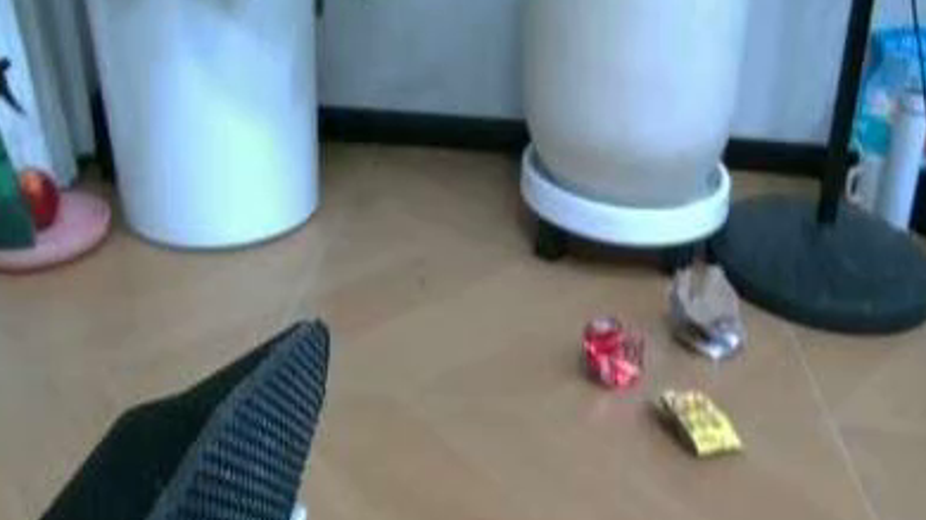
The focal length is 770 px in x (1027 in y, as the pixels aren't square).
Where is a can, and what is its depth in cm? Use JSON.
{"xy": [611, 354], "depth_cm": 109.5}
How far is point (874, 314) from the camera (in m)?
1.262
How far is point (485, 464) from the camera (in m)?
0.949
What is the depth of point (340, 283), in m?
1.263
